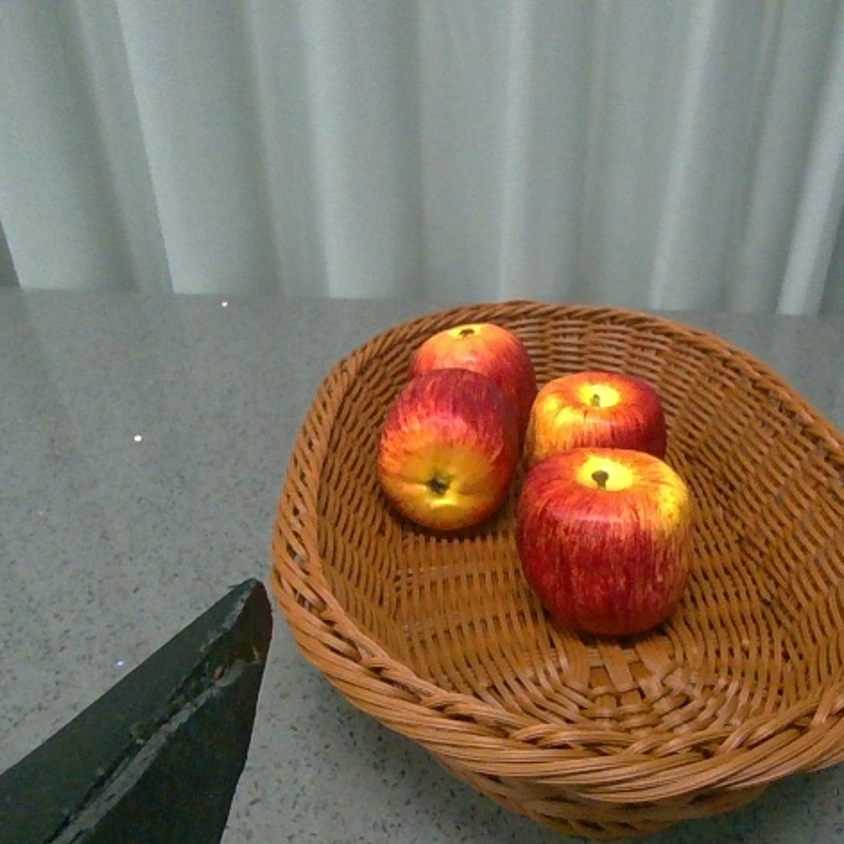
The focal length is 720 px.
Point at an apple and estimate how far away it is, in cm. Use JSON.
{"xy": [604, 518], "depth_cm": 25.6}
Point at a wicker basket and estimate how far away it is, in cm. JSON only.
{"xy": [608, 739], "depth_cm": 17.7}
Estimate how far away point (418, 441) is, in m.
0.313
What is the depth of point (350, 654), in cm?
20.4
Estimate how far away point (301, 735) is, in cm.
25.4
